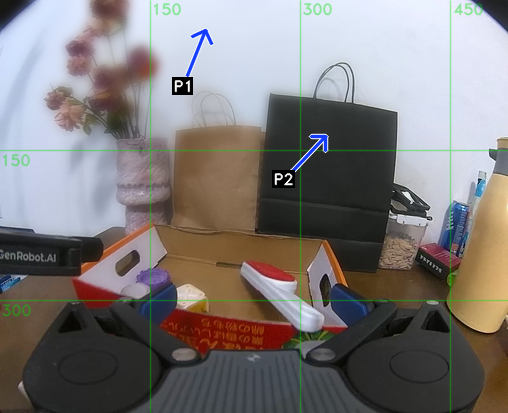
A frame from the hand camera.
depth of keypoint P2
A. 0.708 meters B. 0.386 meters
B.
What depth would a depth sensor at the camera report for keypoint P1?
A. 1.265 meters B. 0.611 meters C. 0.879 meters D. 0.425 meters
D.
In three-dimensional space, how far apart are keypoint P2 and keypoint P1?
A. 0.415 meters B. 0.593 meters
A.
